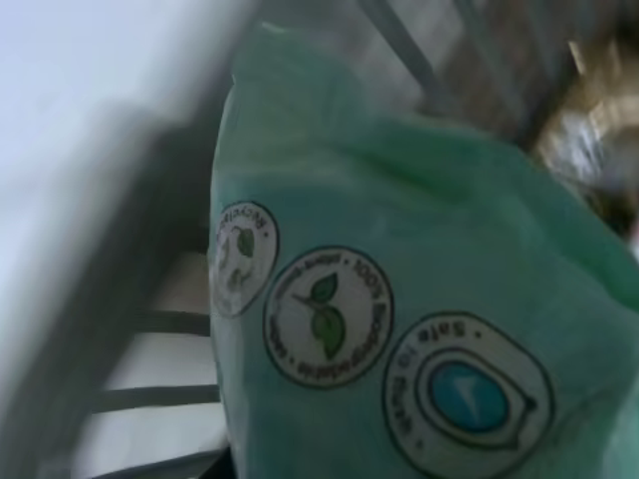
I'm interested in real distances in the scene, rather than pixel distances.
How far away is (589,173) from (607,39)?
8.6 centimetres

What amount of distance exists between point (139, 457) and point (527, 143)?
256mm

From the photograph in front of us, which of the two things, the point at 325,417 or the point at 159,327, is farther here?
the point at 159,327

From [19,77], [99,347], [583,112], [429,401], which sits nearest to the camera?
[429,401]

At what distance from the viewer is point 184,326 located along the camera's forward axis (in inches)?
7.07

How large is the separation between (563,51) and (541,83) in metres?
0.023

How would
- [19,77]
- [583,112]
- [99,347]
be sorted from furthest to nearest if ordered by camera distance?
[583,112] > [19,77] > [99,347]

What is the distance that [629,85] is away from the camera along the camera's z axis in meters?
0.222

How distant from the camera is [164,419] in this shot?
18.7cm

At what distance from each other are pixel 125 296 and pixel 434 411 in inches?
5.45

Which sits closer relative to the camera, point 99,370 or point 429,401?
point 429,401

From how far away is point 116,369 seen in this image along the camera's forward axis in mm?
169

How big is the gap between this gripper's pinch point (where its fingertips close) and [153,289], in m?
0.101

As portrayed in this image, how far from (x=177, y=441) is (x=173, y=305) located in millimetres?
66

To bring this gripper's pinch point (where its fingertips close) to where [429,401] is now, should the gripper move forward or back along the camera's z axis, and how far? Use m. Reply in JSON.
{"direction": "back", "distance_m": 0.040}

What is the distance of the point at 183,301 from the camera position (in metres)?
0.175

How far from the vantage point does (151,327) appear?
17.2 centimetres

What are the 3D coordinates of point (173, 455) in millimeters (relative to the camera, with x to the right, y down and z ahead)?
(-64, 96, 194)

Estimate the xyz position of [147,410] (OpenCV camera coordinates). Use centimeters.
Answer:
(-7.0, 7.0, 18.1)

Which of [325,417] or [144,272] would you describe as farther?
[144,272]

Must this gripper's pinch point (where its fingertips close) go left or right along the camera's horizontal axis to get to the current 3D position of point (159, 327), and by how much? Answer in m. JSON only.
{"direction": "left", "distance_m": 0.068}

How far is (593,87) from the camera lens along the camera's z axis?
0.763 ft

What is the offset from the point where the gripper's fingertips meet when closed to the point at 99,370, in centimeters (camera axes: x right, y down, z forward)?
(-8.7, 1.5, 7.0)

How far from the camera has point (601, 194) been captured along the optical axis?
22.0 cm

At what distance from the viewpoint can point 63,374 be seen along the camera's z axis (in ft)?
0.529

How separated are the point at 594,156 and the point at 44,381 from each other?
273mm

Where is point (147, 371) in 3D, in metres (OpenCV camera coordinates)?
(-0.068, 0.053, 0.176)
